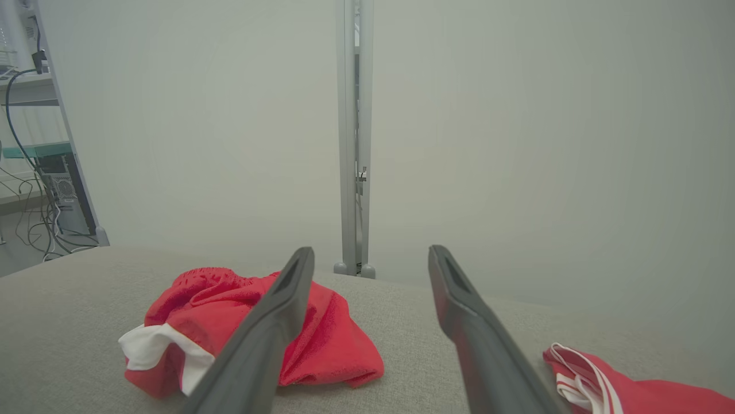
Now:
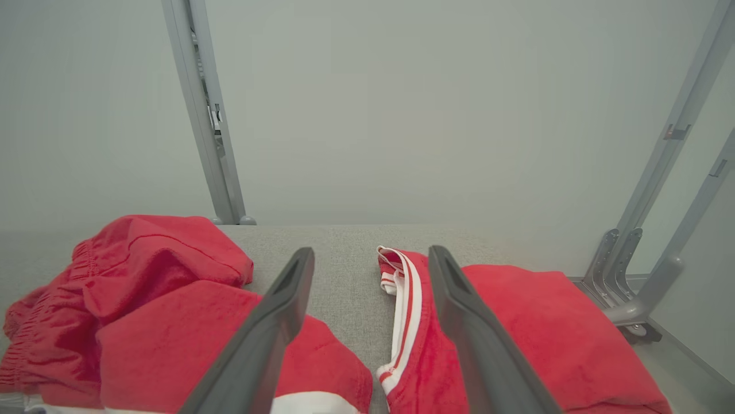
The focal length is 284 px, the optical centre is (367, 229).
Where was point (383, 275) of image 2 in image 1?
[558, 376]
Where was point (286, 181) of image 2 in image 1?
[411, 234]
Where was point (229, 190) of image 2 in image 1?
[358, 234]
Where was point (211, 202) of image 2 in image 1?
[340, 245]
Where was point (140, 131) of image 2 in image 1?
[298, 178]
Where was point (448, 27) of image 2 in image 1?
[612, 101]
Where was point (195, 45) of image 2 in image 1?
[357, 110]
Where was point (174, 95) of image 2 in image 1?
[332, 152]
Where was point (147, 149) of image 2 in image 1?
[300, 193]
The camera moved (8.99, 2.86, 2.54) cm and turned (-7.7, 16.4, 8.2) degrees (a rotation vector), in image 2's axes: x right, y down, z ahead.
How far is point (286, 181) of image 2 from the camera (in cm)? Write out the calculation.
Match in image 1: (411, 234)
Lens distortion: small
Without the rotation = (411, 234) rotated by (7.7, -16.4, -8.2) degrees = (327, 195)
Parallax in x = 327 - 286 = 41 px
Pixels from centre = 327 - 367 = -40 px
Depth = (focal length · move right - pixels from centre · move ahead) / parallax = (284 · 8.99 - (-40) · 2.54) / 41 = (2553.16 - (-101.6)) / 41 = 2654.76 / 41 = 64.8 cm
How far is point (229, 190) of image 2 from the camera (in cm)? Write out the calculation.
Match in image 1: (358, 234)
Lens distortion: small
Without the rotation = (358, 234) rotated by (7.7, -16.4, -8.2) degrees = (271, 202)
Parallax in x = 271 - 229 = 42 px
Pixels from centre = 271 - 367 = -96 px
Depth = (focal length · move right - pixels from centre · move ahead) / parallax = (284 · 8.99 - (-96) · 2.54) / 42 = (2553.16 - (-243.84)) / 42 = 2797 / 42 = 66.6 cm
